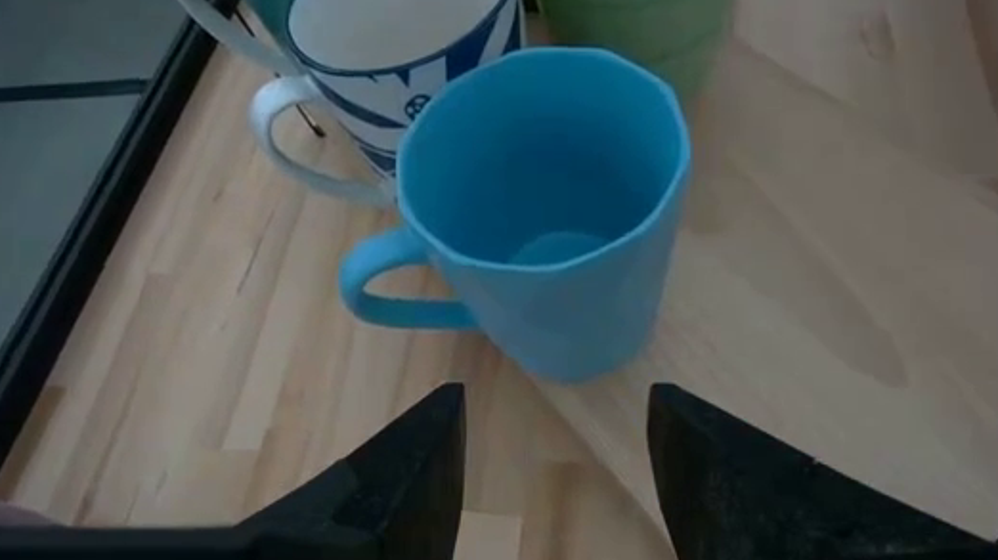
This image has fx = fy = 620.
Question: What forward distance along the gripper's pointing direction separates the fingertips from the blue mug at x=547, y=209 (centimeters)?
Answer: 15.2cm

